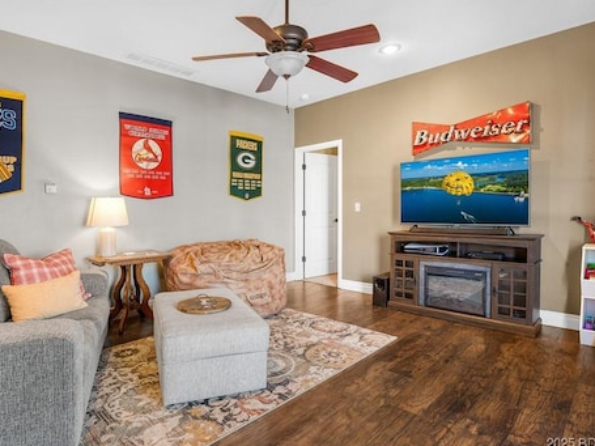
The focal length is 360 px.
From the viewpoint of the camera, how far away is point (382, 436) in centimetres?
178

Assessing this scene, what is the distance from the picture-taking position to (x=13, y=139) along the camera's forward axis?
9.87 ft

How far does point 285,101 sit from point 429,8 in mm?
2618

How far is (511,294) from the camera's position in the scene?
129 inches

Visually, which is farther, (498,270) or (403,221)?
(403,221)

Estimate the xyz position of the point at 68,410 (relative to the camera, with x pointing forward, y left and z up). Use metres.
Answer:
(1.38, 0.91, -0.74)

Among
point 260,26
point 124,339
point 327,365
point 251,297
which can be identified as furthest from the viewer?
point 251,297

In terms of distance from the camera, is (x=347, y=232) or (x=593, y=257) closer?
(x=593, y=257)

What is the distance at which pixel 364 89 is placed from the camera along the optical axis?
15.2 ft

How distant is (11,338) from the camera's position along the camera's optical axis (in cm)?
133

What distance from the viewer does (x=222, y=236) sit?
181 inches

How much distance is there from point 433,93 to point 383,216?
1520 millimetres

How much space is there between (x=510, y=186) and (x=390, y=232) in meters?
1.27

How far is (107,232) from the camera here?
11.1ft

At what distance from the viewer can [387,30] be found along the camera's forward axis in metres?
3.10

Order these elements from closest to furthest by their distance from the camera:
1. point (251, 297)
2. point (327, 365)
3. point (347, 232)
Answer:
point (327, 365)
point (251, 297)
point (347, 232)

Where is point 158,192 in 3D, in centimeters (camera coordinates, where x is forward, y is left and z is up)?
(396, 158, 34)

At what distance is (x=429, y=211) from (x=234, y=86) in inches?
110

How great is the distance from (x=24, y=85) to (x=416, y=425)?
13.1 ft

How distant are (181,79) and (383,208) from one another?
291cm

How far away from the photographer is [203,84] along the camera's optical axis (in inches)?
170

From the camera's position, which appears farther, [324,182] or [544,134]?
[324,182]

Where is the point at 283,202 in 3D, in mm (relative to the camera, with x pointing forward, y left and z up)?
(5318, 227, 316)
